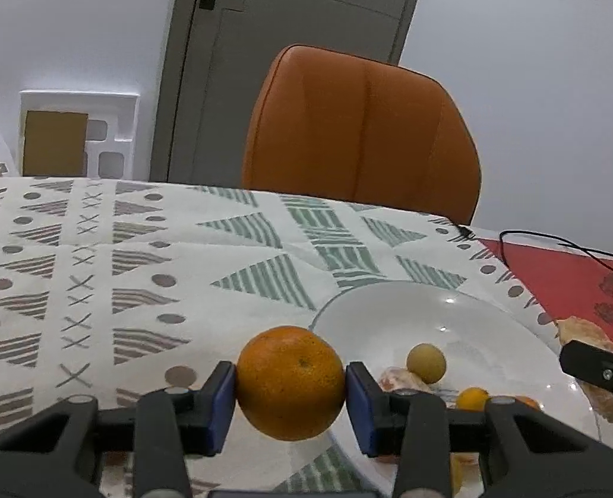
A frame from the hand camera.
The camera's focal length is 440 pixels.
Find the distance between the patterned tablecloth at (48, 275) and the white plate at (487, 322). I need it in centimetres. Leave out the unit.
33.4
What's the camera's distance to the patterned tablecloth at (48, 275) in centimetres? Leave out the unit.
28.5
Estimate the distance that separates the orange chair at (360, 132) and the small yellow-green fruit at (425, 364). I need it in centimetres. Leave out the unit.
57.5
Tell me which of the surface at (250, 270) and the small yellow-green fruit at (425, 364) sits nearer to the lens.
small yellow-green fruit at (425, 364)
